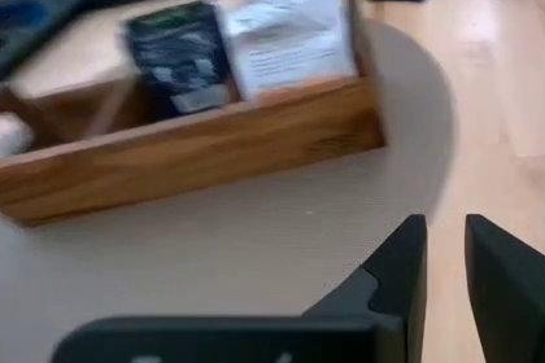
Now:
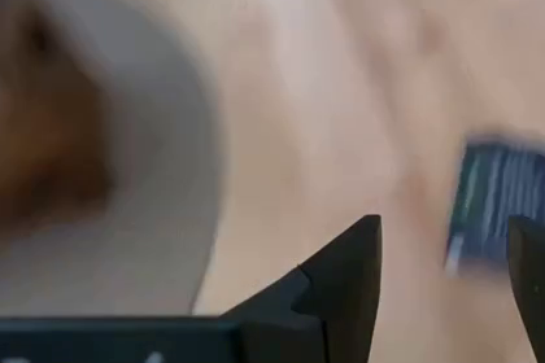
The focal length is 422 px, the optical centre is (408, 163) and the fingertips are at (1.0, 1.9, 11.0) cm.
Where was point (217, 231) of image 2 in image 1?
[445, 180]
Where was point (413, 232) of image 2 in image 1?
out of view
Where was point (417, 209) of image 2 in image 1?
out of view
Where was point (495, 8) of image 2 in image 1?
out of view
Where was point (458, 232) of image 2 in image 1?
out of view
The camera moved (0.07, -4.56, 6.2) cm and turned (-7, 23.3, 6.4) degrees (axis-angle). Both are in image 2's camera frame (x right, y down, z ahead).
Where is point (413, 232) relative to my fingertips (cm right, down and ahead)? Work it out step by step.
Same point in image 1: out of view, so can't triangulate
Depth by eye: about 16.1 cm
Right of the camera = (x - centre x) * depth / focal length = (413 - 408) * 16.1 / 422 = 0.2 cm
Down from the camera = (y - centre y) * depth / focal length = (232 - 163) * 16.1 / 422 = 2.6 cm
Offset = (right, down, depth) - fingertips = (0.2, 2.6, 16.1) - (1.0, 1.9, 11.0) = (-0.8, 0.7, 5.1) cm
If I closed now, would that point be between the fingertips? no
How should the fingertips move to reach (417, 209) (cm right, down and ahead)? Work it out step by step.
Same point in image 1: out of view, so can't triangulate
Depth by eye: about 16.7 cm
Right of the camera = (x - centre x) * depth / focal length = (417 - 408) * 16.7 / 422 = 0.4 cm
Down from the camera = (y - centre y) * depth / focal length = (209 - 163) * 16.7 / 422 = 1.8 cm
Offset = (right, down, depth) - fingertips = (0.4, 1.8, 16.7) - (1.0, 1.9, 11.0) = (-0.6, -0.1, 5.7) cm
If I closed now, would that point be between the fingertips? no
